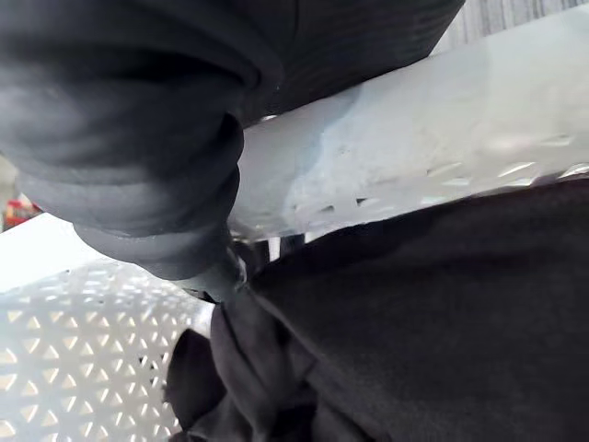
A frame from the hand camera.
Along the camera's viewing axis, point (415, 345) is 8.8 cm out.
Compared with point (382, 76), point (102, 331) is farther from the lens by 8.9 cm.
The camera is separated from point (297, 138) by 7.6 cm.
The direct distance between point (415, 345) and point (382, 76) works out to 7.9 cm.
The camera depth at point (420, 139) is 7.0 cm.
